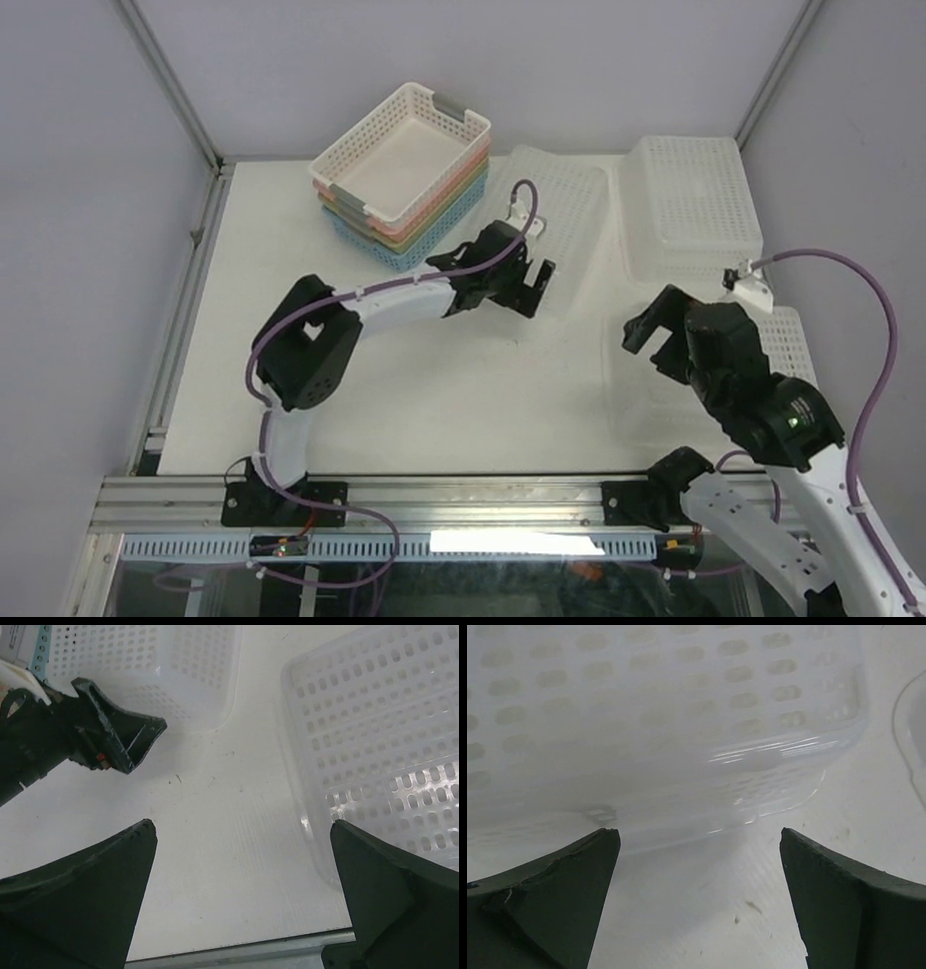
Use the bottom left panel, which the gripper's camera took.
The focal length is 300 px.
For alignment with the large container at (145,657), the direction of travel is left.
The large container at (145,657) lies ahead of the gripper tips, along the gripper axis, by 22.7 centimetres.
